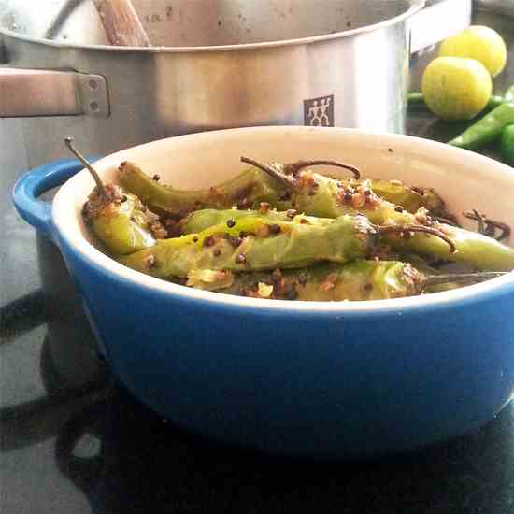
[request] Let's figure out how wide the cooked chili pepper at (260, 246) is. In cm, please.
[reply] 1.8 cm.
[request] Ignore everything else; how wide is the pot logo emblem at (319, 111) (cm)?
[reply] 1.7 cm.
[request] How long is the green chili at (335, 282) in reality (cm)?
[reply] 10.7 cm.
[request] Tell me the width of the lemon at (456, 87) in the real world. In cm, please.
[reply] 4.2 cm.
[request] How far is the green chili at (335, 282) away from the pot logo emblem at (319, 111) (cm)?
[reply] 13.5 cm.
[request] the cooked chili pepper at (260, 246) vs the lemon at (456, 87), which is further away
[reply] The lemon.
